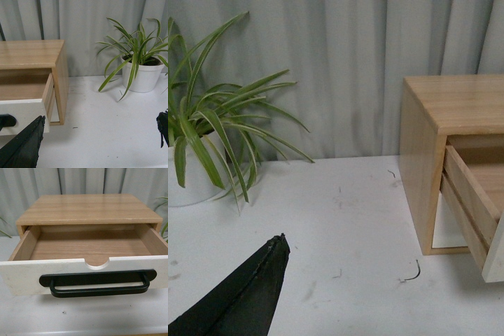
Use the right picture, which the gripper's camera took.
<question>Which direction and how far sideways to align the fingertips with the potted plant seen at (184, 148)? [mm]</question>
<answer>left: 294 millimetres</answer>
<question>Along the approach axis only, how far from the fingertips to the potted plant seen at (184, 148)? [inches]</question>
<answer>~12.5 inches</answer>
